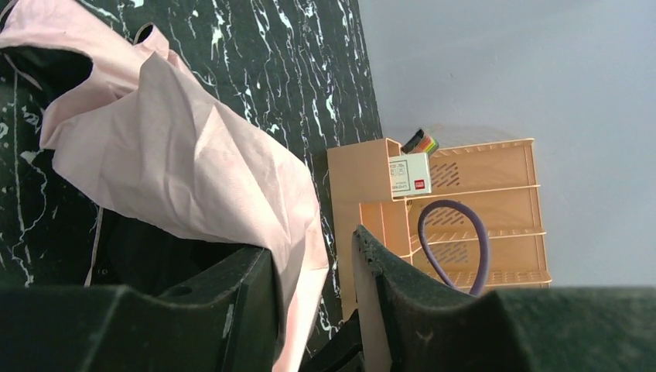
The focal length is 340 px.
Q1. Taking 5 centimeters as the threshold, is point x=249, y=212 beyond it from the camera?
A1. yes

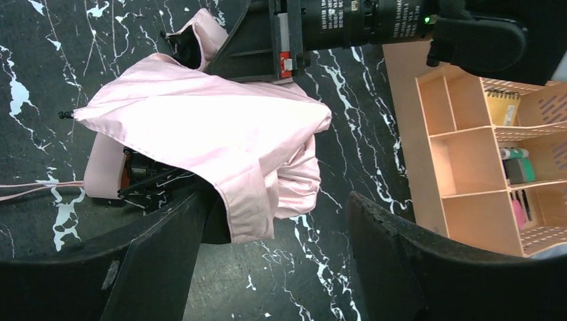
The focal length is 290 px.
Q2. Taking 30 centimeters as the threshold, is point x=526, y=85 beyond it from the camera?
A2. yes

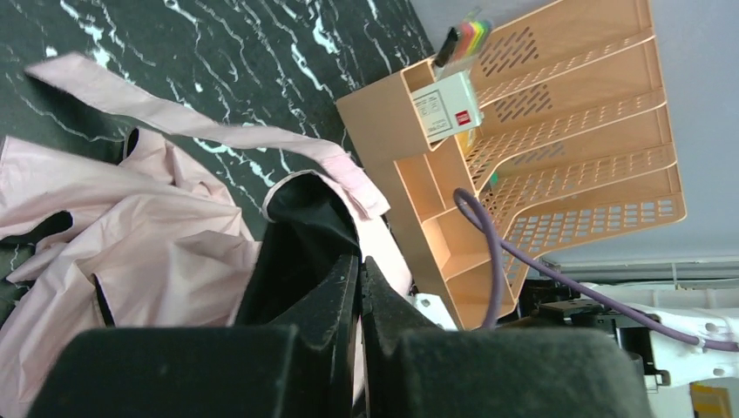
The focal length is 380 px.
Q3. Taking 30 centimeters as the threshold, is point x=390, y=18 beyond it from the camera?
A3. yes

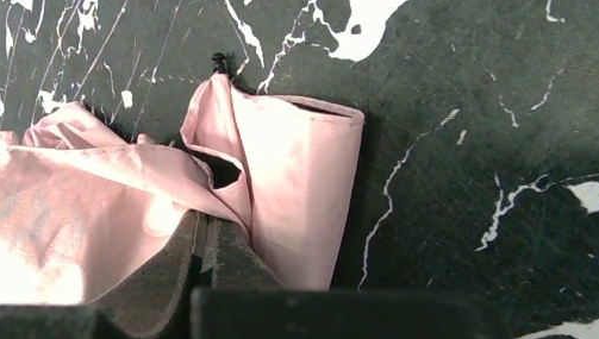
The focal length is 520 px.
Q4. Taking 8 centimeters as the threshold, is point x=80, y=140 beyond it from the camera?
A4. yes

